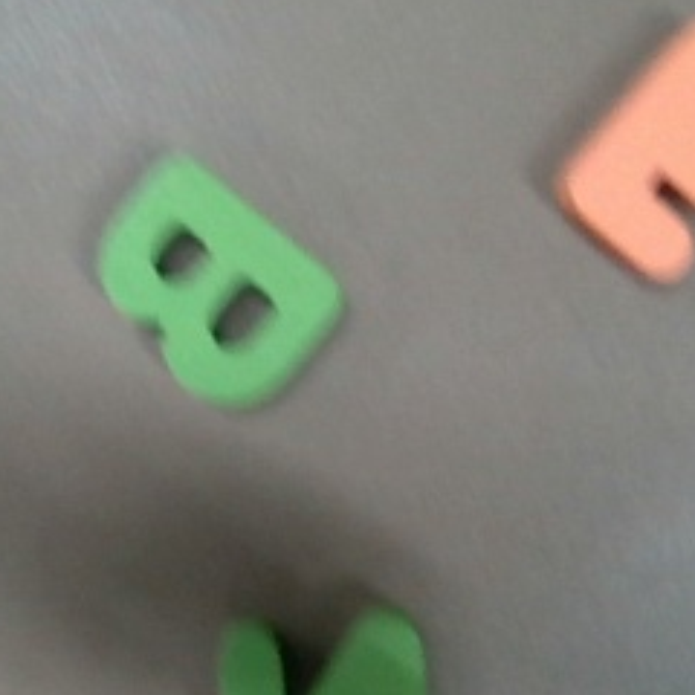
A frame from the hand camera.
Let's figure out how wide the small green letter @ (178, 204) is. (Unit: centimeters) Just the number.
2.2
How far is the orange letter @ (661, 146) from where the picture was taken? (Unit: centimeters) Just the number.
15.4
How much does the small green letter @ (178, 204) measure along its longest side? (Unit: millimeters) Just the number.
33
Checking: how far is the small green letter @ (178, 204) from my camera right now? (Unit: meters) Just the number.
0.153
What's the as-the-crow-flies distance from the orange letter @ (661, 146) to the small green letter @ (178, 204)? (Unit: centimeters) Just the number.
6.7
